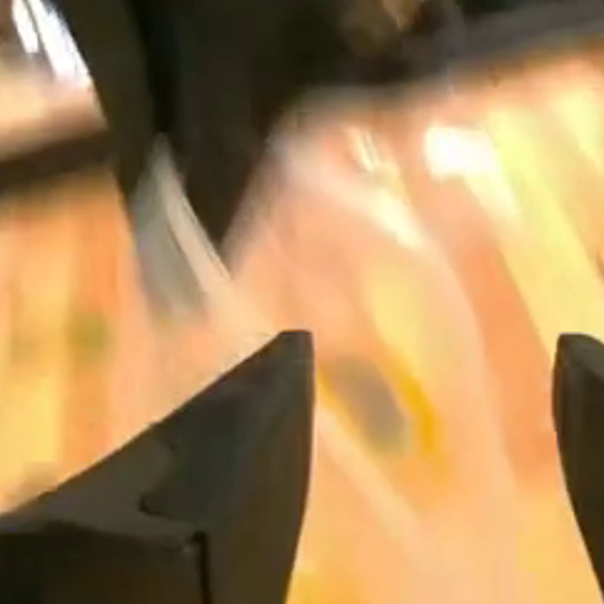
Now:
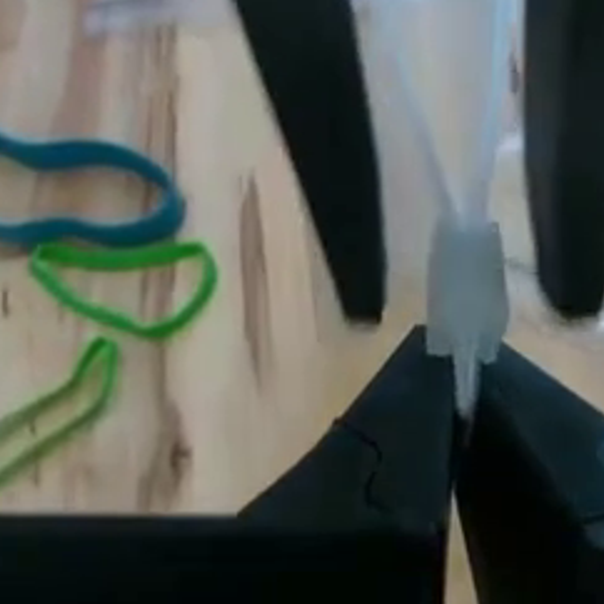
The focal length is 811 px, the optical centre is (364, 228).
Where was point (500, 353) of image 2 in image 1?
on the gripper
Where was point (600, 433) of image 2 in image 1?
on the gripper
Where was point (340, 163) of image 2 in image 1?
moved
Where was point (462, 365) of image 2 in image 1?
on the gripper
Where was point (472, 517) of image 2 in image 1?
on the gripper
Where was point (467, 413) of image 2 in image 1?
on the gripper
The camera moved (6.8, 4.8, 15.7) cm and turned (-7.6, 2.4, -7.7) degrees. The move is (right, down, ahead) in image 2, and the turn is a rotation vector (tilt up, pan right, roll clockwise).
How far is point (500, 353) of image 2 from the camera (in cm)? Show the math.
Same point in image 1: it moves with the camera, so can't triangulate
Estimated depth ≈ 9.6 cm
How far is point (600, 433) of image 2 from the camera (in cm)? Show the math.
Same point in image 1: it moves with the camera, so can't triangulate
Estimated depth ≈ 7.3 cm
